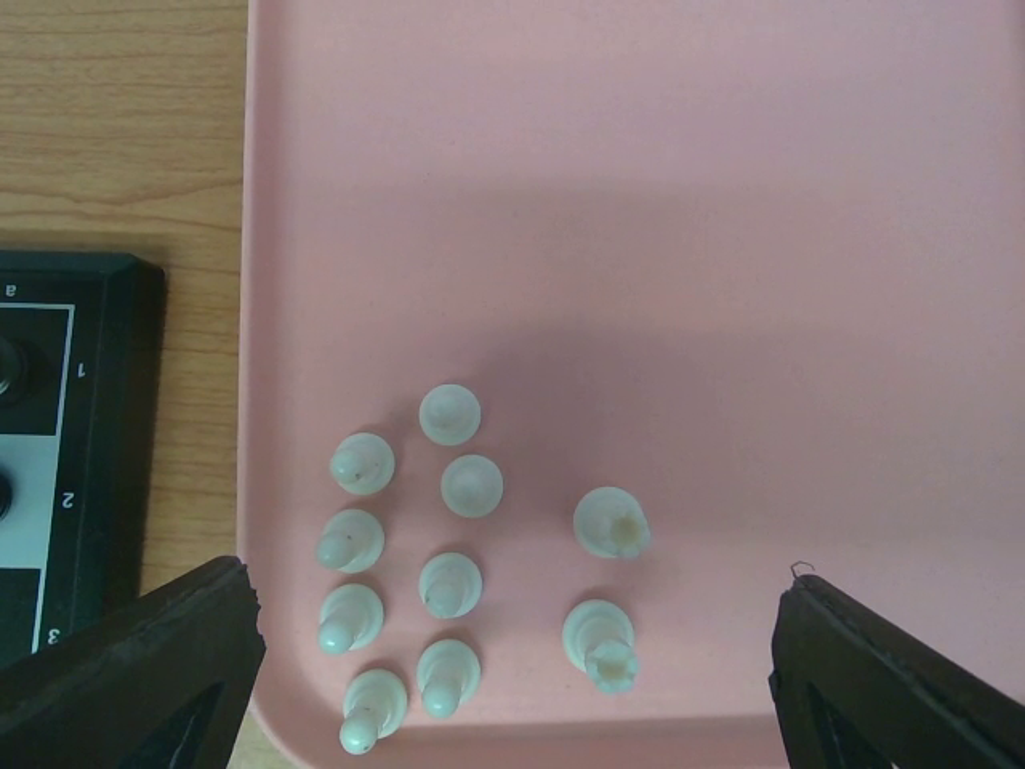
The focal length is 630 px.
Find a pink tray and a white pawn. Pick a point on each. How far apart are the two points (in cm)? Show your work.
Pink tray: at (707, 241), depth ~ 17.1 cm
White pawn: at (375, 705), depth ~ 14.8 cm
Difference across the image ~ 14.4 cm
Depth difference = 17.1 - 14.8 = 2.3 cm
Straight-line distance = sqrt(difference across the image**2 + depth difference**2) = sqrt(14.4**2 + 2.3**2) = 14.6 cm
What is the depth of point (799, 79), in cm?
17.7
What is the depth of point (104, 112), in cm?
17.9
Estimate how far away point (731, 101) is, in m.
0.176
